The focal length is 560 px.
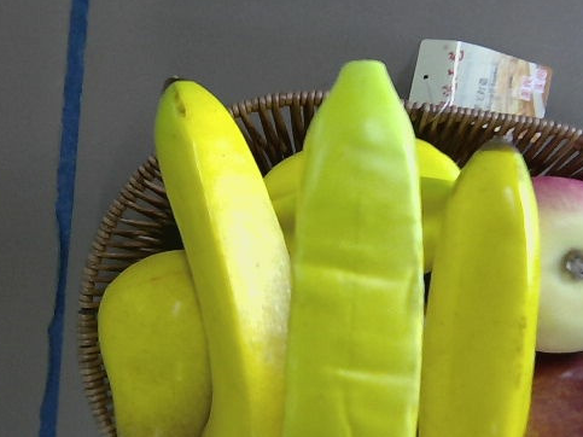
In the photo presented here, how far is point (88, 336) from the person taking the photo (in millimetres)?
269

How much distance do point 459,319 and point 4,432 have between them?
0.875 feet

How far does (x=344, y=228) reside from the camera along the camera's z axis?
12.5 centimetres

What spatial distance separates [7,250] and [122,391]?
12.7 cm

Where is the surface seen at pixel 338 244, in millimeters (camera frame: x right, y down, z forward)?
(11, 6, 125)

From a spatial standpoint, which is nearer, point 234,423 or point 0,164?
point 234,423

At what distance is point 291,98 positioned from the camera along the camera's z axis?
258 mm

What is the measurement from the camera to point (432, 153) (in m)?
0.255

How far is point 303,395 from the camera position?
0.126 meters

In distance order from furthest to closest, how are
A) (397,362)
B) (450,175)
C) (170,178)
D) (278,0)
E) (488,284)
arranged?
(278,0) → (450,175) → (170,178) → (488,284) → (397,362)

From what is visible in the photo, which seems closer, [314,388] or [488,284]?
[314,388]

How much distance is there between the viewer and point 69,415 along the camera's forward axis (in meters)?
0.318

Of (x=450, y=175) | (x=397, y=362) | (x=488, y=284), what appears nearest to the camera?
(x=397, y=362)

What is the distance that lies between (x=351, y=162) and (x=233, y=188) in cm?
10.0

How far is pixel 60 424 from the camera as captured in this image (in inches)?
12.55

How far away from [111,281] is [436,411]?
16.2 cm

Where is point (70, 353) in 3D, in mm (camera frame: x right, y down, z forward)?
(-124, 76, 316)

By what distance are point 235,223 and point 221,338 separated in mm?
45

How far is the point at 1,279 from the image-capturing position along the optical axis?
0.313 m

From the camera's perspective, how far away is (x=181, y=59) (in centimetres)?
30.1

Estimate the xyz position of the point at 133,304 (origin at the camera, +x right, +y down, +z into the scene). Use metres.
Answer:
(-0.067, 0.036, 0.236)

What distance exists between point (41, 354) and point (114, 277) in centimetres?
8.2

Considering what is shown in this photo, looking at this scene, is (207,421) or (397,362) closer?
(397,362)
